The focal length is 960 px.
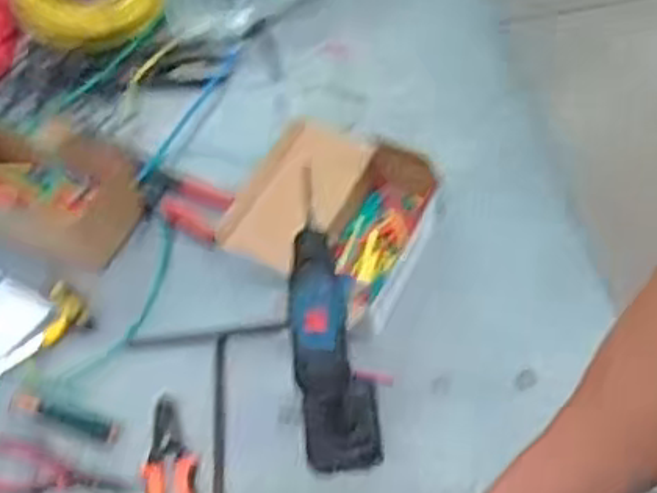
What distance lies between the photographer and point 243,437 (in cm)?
94.9

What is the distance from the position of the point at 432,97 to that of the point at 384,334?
41.7 centimetres

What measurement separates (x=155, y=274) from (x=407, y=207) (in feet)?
0.93

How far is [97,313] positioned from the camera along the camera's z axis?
40.61 inches

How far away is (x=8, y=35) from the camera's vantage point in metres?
1.33

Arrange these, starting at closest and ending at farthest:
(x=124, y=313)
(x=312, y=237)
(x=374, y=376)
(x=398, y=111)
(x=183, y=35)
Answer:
(x=312, y=237)
(x=374, y=376)
(x=124, y=313)
(x=398, y=111)
(x=183, y=35)

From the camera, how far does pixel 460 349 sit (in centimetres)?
94.4

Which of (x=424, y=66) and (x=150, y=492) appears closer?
(x=150, y=492)

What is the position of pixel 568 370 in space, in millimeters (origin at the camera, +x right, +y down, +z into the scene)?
(244, 126, 963)

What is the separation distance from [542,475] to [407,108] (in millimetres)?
686

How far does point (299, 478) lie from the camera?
92.5cm

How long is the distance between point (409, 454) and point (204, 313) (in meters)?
0.27

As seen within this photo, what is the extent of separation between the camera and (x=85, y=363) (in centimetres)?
98.6

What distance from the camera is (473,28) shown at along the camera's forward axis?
55.31 inches

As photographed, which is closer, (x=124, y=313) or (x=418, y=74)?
(x=124, y=313)

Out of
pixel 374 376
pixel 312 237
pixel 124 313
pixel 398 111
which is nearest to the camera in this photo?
pixel 312 237

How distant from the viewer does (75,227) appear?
1076 mm

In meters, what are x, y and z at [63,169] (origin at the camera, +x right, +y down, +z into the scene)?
(-0.301, -0.087, 1.111)

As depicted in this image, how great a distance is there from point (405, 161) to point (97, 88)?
0.41 meters

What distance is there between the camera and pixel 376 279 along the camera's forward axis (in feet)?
3.27

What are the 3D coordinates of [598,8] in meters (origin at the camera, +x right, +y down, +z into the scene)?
(0.615, -0.542, 2.147)

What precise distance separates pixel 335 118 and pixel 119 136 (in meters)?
0.27

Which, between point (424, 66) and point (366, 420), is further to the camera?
point (424, 66)
